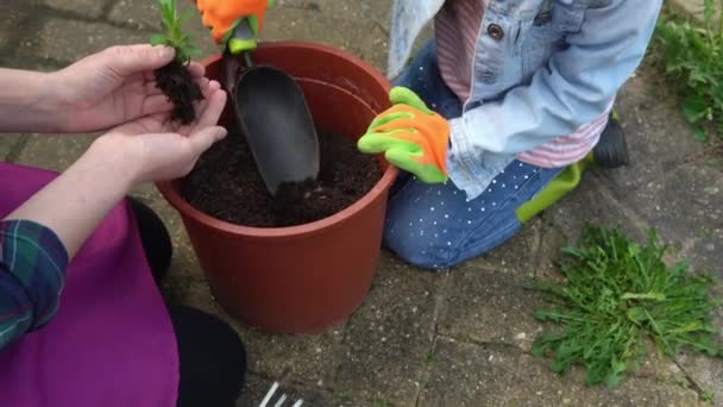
Looking at the picture, what's the actual width of the brown plastic plant pot?
A) 0.30 meters B) 0.21 meters C) 0.15 meters
-> A
From this photo, how wide is the green and orange gardening glove @ (x=410, y=137)?
A) 0.15 meters B) 0.08 meters
-> B
Could you tell me whether the black plastic trowel would fit into a gap 0.05 meters wide?
A) Yes B) No
-> B
For my lab report, what is the width of the blue jeans with white polka dots?
A) 0.64 meters B) 0.40 meters C) 0.25 meters D) 0.15 meters
-> C
